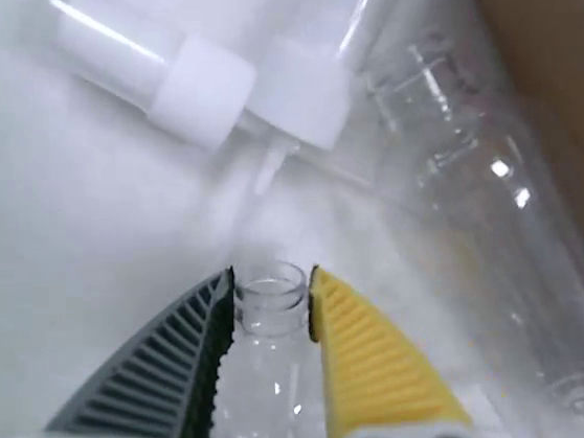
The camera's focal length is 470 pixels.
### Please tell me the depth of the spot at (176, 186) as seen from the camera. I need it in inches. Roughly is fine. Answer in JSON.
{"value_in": 5}

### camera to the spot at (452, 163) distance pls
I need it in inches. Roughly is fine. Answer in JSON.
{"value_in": 5}

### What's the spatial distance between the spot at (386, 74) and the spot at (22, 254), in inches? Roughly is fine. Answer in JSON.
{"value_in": 5}

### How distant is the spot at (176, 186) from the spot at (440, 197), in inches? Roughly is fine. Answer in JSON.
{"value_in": 3}

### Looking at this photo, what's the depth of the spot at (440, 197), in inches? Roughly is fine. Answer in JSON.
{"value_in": 6}

